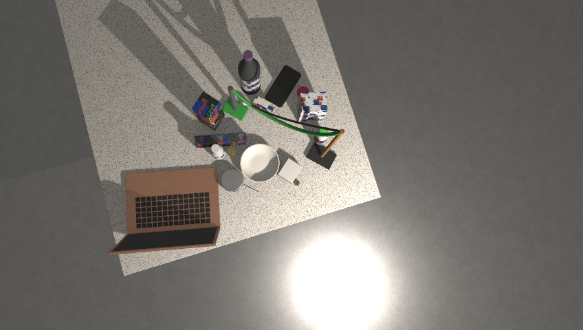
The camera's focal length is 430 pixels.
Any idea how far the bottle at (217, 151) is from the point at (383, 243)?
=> 1.17 meters
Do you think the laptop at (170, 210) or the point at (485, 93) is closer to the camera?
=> The laptop at (170, 210)
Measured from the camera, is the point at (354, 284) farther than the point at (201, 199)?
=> Yes
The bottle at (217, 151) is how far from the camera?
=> 1.49 meters
